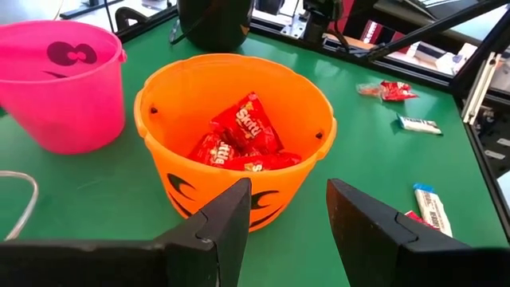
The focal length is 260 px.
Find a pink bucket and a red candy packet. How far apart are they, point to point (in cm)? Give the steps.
Pink bucket: pixel (62, 56), depth ≈ 34.0 cm
Red candy packet: pixel (243, 124), depth ≈ 31.2 cm
Difference across the image ≈ 26.0 cm
Depth difference = 34.0 − 31.2 = 2.8 cm
Distance = √(difference across the image² + depth difference²) = √(26.0² + 2.8²) = 26.2 cm
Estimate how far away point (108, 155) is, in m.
0.334
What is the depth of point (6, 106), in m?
0.260
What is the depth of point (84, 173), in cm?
31.0
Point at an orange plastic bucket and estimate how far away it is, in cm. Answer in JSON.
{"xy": [197, 86], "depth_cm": 28.4}
